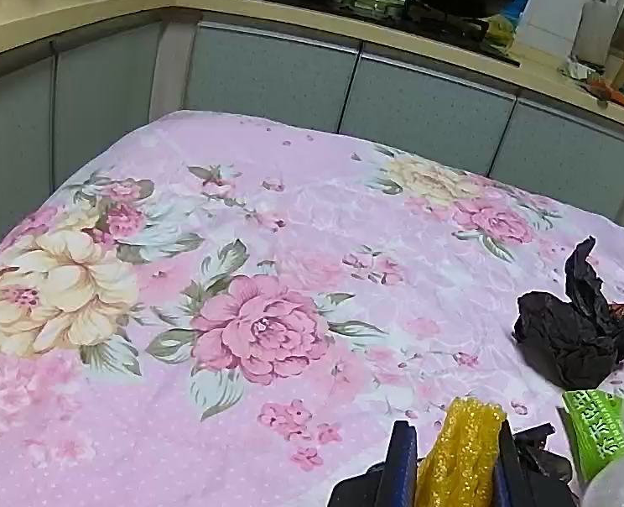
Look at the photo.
The estimated depth of the point at (x=169, y=447) from the camera is 0.20 meters.
Looking at the point at (x=411, y=322) and the point at (x=474, y=14), the camera sits closer to the point at (x=411, y=322).
When the point at (x=75, y=232) and the point at (x=138, y=317) are compared by camera distance, the farther is the point at (x=75, y=232).
Measured in 3D, the distance from the point at (x=266, y=310) to the point at (x=474, y=14) is 1.21 meters.
Relative to the camera, the point at (x=266, y=310) sits at a depth of 0.29 meters.
The actual distance between the point at (x=411, y=322) and the point at (x=75, y=232) is close to 0.22 meters.
Judging by eye, the point at (x=310, y=152) is 0.48 meters from the camera.
